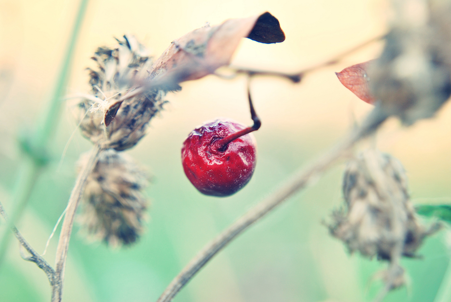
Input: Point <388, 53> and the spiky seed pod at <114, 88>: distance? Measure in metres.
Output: 0.032
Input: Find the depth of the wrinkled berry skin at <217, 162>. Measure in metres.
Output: 0.043
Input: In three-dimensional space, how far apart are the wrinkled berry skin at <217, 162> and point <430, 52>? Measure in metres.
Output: 0.026
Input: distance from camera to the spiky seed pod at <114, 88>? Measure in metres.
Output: 0.043
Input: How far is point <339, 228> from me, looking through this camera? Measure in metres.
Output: 0.048
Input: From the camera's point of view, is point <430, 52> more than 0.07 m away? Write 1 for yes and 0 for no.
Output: 0
